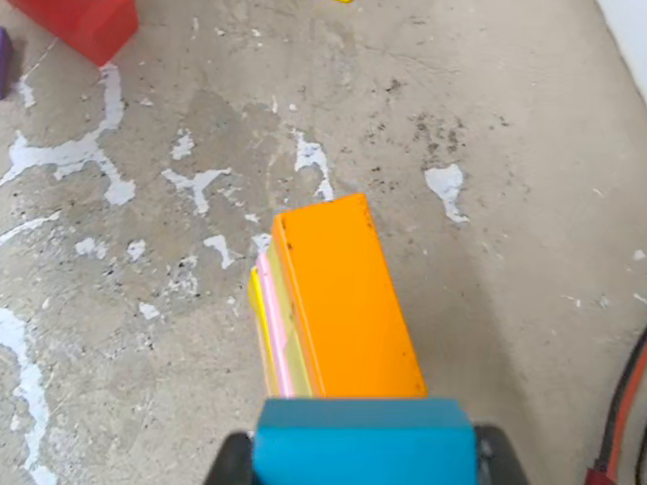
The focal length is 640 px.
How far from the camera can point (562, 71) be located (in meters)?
0.37

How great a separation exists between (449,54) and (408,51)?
0.082ft

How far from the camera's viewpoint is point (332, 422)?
0.09 m

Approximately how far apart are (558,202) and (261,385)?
0.18m

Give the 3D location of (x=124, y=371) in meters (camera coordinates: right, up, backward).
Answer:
(-0.083, -0.048, -0.288)

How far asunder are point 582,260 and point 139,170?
0.753 feet

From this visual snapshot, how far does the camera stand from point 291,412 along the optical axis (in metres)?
0.10

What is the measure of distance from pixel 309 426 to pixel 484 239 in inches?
10.02

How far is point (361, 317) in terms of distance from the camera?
0.613 ft

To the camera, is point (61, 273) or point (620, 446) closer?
point (61, 273)

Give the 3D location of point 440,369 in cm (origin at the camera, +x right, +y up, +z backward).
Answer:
(5.5, -5.2, -31.1)

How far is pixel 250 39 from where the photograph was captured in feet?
1.11

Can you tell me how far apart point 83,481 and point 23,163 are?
0.429 ft

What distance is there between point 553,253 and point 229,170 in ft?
0.56

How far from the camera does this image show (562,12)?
15.01 inches

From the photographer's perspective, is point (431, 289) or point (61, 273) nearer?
point (61, 273)

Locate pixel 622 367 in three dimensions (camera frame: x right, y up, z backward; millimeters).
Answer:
(149, -55, -327)

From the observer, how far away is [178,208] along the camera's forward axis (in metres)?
0.31

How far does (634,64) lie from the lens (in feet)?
1.20

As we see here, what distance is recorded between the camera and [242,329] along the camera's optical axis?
0.30 meters

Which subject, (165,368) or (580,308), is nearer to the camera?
(165,368)
